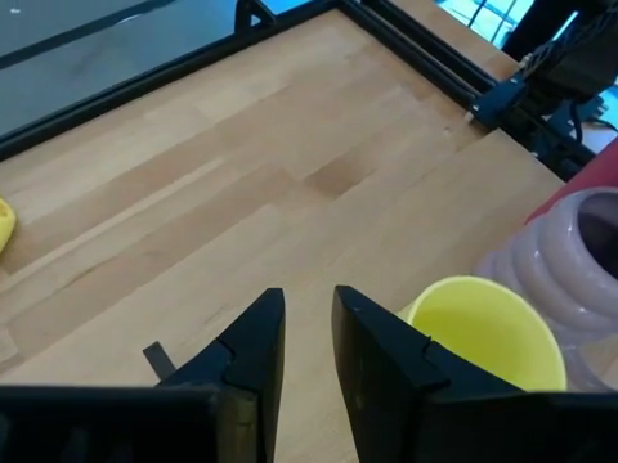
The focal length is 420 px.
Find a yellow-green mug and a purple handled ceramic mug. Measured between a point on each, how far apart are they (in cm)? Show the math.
Yellow-green mug: at (469, 313), depth ~ 25.4 cm
Purple handled ceramic mug: at (595, 301), depth ~ 24.0 cm
Difference across the image ~ 6.7 cm
Depth difference = 25.4 - 24.0 = 1.4 cm
Total distance = sqrt(difference across the image**2 + depth difference**2) = sqrt(6.7**2 + 1.4**2) = 6.8 cm
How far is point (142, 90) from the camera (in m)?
0.583
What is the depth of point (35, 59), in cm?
174.8
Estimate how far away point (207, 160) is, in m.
0.547
